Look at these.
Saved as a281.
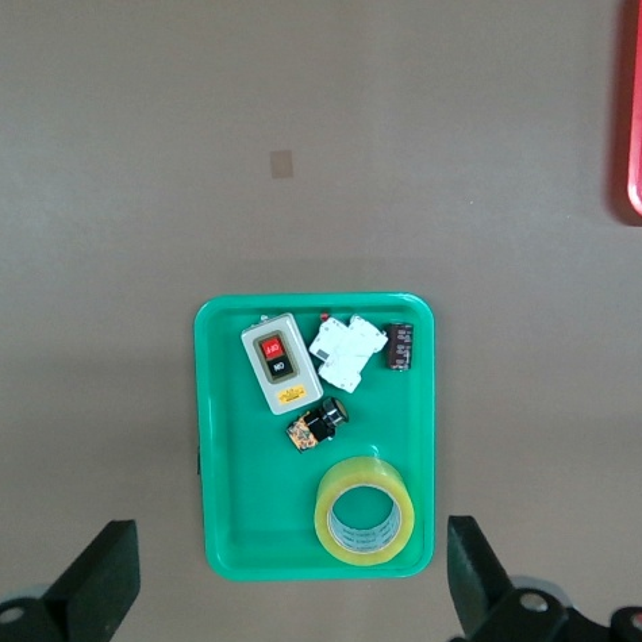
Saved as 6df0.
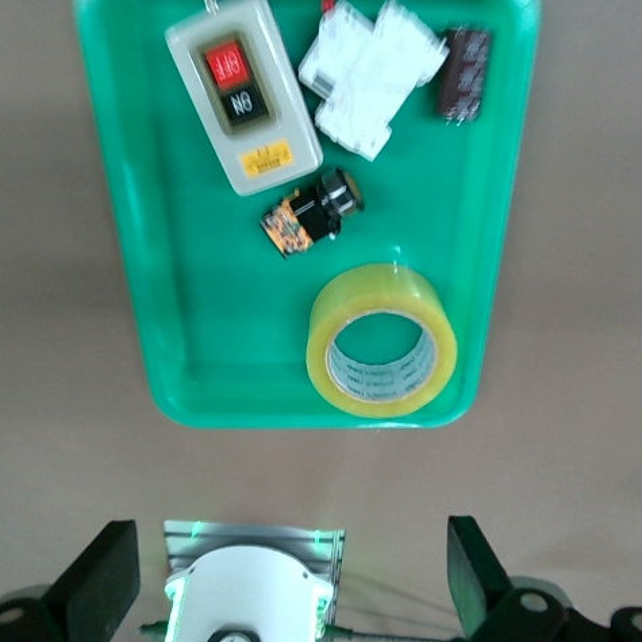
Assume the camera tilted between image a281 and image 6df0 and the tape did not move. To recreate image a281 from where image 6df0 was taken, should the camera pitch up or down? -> up
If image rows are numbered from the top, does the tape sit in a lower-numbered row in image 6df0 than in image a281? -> yes
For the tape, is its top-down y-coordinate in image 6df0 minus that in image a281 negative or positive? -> negative
